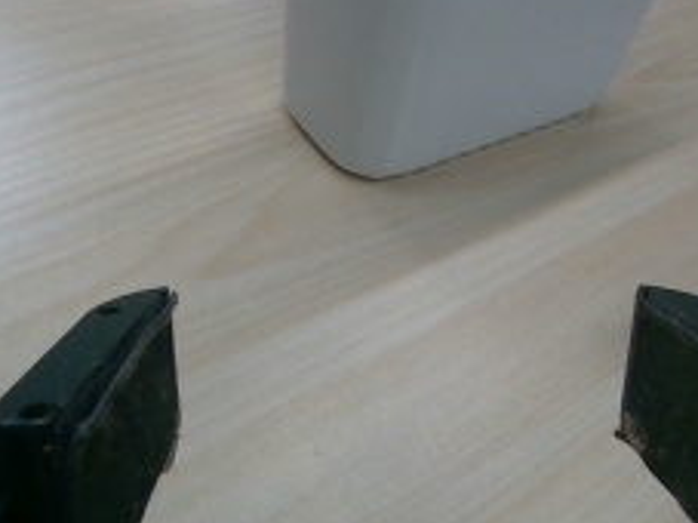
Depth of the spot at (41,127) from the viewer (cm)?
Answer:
25.4cm
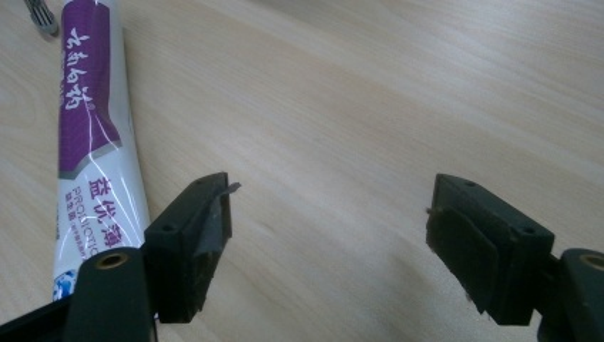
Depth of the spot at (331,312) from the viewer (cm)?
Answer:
11.7cm
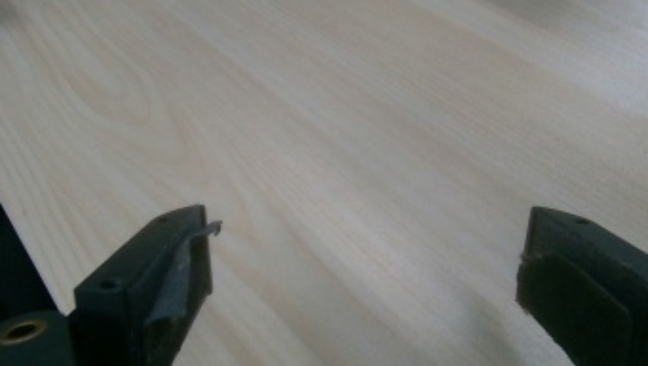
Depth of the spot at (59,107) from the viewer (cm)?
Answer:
19.1cm
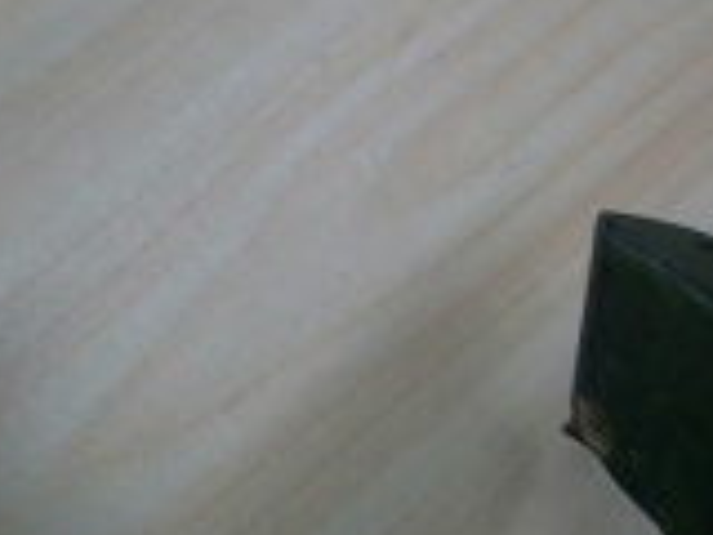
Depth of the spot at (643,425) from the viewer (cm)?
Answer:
8.9cm
